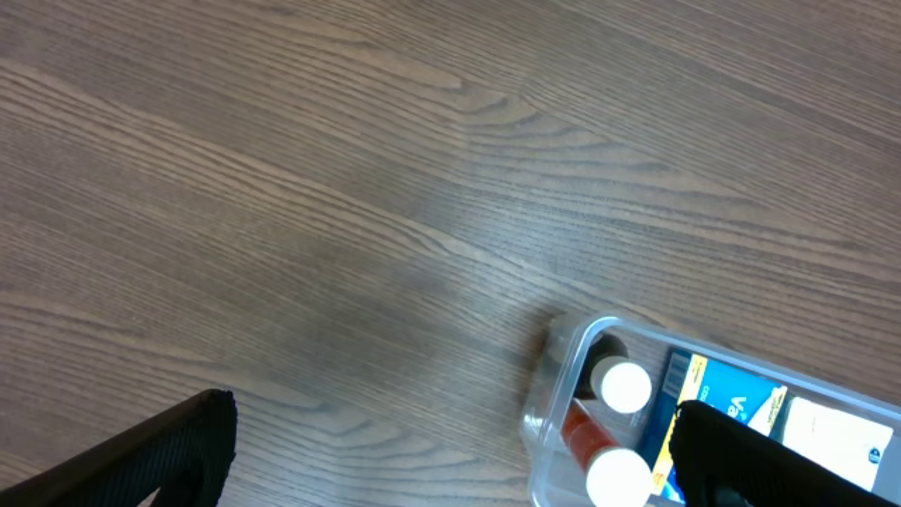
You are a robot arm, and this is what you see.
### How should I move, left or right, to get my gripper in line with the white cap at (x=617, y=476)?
Right

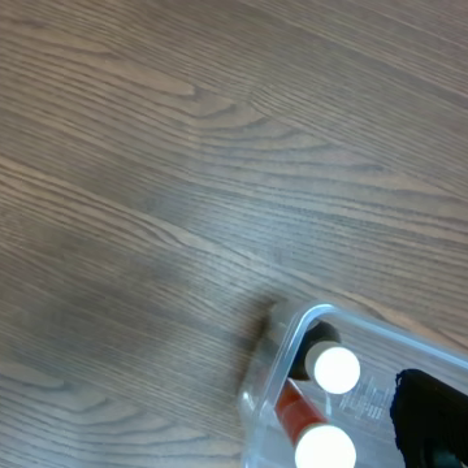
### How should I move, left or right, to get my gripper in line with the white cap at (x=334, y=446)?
Right

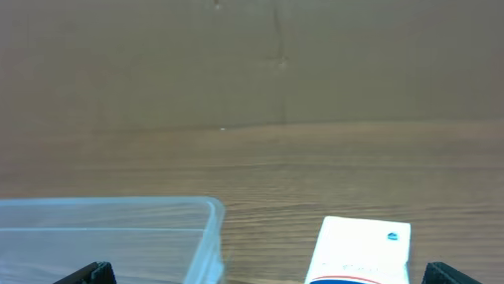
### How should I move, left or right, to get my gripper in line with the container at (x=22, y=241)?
Left

